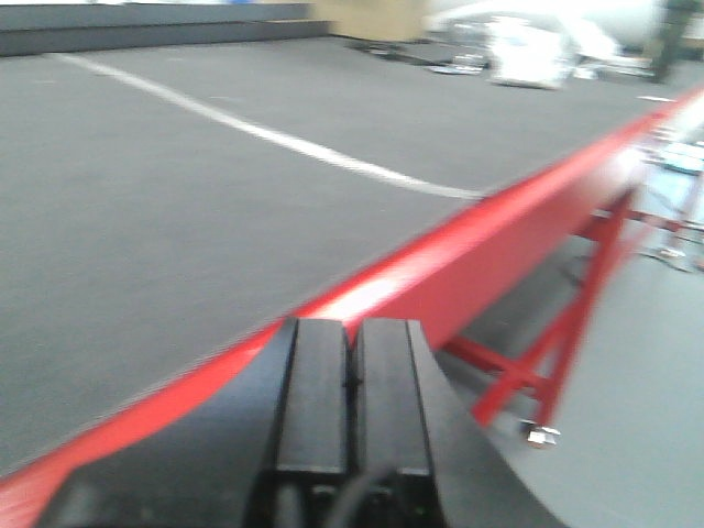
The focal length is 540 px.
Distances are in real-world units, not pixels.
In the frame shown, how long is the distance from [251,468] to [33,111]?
2.466ft

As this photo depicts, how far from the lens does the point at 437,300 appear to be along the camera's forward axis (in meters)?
0.406

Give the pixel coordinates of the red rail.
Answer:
(485,259)

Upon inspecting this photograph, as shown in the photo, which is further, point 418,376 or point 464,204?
point 464,204

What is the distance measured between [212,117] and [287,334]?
0.663 m

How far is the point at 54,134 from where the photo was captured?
24.29 inches

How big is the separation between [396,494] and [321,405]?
0.065 ft

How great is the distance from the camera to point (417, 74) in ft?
3.783

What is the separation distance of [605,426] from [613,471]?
161 mm

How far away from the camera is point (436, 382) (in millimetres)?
100

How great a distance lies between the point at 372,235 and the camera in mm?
448

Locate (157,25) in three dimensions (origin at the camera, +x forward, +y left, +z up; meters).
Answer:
(1.134, 0.375, 0.441)

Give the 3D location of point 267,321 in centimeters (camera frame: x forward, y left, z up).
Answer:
(32.3, 4.2, -4.9)

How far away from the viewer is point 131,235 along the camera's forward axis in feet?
1.385

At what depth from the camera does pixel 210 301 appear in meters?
0.347

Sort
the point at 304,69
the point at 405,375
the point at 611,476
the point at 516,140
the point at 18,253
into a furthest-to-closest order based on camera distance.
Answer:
the point at 611,476 → the point at 304,69 → the point at 516,140 → the point at 18,253 → the point at 405,375

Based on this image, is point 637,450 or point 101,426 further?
point 637,450

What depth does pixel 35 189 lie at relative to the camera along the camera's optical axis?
0.476 m
